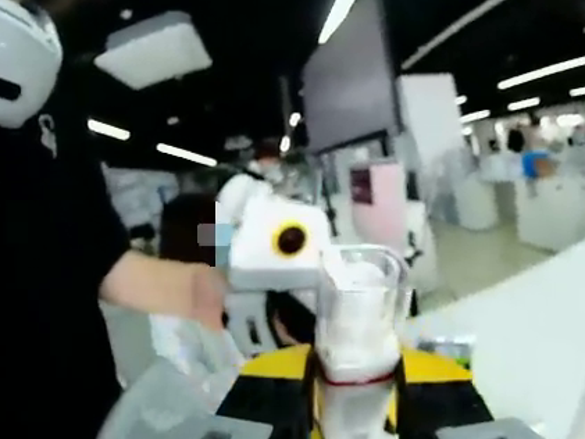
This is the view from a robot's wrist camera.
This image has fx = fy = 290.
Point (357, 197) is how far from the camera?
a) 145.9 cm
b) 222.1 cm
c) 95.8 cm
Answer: c) 95.8 cm
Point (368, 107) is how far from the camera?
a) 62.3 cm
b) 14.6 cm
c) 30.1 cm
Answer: a) 62.3 cm
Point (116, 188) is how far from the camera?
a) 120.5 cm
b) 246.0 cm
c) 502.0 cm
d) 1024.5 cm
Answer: c) 502.0 cm
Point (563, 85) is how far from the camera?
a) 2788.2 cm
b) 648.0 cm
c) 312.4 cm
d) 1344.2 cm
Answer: c) 312.4 cm
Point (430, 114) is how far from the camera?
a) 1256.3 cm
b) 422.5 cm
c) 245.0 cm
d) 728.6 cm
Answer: b) 422.5 cm
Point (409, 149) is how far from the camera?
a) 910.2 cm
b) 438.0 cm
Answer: b) 438.0 cm
